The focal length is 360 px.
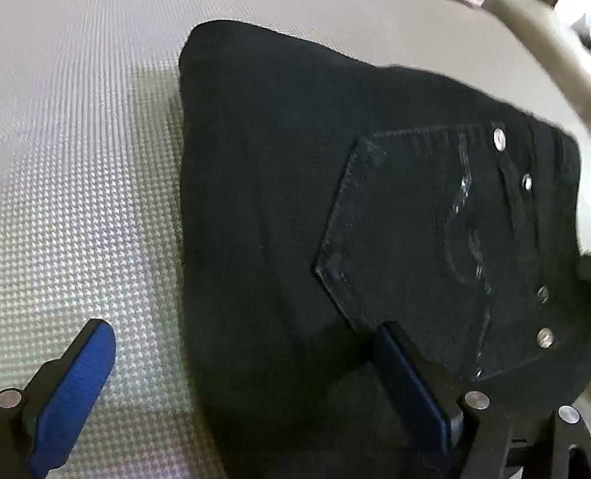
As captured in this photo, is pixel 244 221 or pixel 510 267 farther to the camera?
pixel 510 267

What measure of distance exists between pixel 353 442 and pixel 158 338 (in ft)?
0.265

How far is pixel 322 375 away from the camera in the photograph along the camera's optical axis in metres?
0.116

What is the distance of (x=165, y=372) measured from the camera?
12.4cm

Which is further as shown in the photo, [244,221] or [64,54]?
[64,54]

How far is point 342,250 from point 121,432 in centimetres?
10.5

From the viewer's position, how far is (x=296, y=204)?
0.131m

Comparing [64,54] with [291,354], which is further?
[64,54]

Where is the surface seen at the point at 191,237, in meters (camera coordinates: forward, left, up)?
(0.127, 0.037, 0.001)

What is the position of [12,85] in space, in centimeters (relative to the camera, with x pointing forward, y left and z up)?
(14.5, 15.6, 8.7)

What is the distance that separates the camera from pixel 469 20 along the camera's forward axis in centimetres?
42.8

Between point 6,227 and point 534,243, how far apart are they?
0.261 meters

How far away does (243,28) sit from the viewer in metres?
0.137

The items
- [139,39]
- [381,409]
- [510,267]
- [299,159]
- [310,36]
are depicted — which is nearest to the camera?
[381,409]

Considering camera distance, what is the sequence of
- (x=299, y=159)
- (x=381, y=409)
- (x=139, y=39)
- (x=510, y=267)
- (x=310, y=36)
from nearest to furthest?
(x=381, y=409)
(x=299, y=159)
(x=510, y=267)
(x=139, y=39)
(x=310, y=36)

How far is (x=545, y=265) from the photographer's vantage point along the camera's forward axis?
0.565ft

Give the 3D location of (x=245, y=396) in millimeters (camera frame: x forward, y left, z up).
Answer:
(111, 15, -52)

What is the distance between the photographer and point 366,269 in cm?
13.3

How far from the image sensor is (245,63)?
0.132 meters

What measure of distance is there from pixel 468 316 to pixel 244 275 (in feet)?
0.330

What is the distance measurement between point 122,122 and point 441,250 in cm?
16.2

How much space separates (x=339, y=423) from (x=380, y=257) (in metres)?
0.062

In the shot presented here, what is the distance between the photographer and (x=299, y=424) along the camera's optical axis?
0.357 feet
